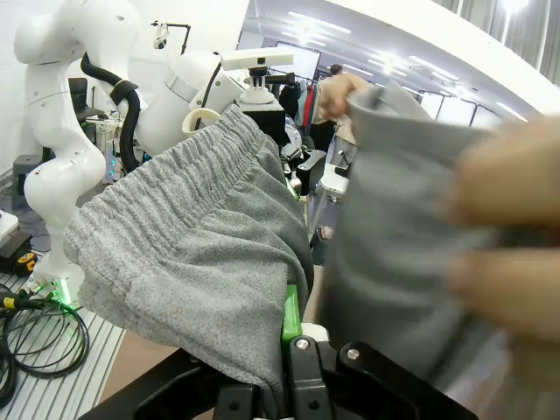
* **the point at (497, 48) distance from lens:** 10.5 ft
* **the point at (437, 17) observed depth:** 10.2 ft
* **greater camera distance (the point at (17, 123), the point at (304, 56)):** the point at (304, 56)
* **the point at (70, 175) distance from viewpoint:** 1.9 ft
